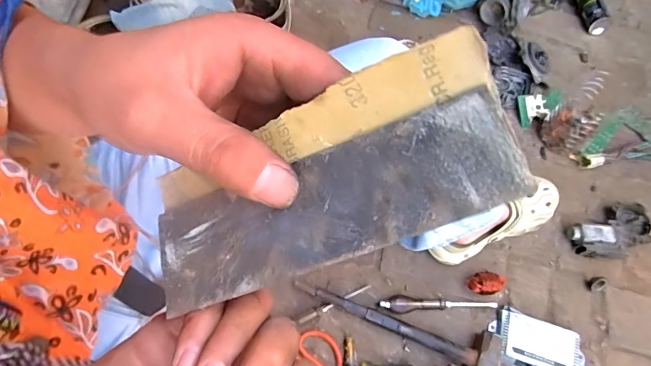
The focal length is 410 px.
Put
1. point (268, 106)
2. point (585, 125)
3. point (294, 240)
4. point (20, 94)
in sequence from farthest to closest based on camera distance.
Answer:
1. point (585, 125)
2. point (20, 94)
3. point (268, 106)
4. point (294, 240)

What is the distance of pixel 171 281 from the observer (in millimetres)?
164

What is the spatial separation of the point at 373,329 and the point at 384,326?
32 millimetres

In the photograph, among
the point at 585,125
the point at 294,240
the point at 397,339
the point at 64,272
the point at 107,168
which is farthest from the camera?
the point at 585,125

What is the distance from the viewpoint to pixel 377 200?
0.439ft

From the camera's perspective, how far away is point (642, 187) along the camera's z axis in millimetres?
837

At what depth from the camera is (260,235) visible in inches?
6.03

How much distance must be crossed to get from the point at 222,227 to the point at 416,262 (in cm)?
66.3

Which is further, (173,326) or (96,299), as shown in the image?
(96,299)

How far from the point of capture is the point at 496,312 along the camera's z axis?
0.733 m

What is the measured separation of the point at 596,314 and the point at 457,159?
79.3cm

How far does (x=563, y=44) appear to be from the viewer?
1010mm

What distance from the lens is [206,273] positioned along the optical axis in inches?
6.28

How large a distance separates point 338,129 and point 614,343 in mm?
812

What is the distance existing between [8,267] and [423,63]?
0.300 m

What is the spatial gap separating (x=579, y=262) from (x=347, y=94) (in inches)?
31.95

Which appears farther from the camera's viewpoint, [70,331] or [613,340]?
[613,340]

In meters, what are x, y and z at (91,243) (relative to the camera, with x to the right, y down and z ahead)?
(-0.173, 0.045, 0.307)

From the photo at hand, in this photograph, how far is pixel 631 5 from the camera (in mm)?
1025

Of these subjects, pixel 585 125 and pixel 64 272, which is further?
pixel 585 125

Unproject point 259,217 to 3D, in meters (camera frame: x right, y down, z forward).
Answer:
(-0.025, 0.013, 0.155)

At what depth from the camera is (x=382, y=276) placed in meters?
0.765

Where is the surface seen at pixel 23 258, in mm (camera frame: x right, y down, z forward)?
(-202, 51, 278)
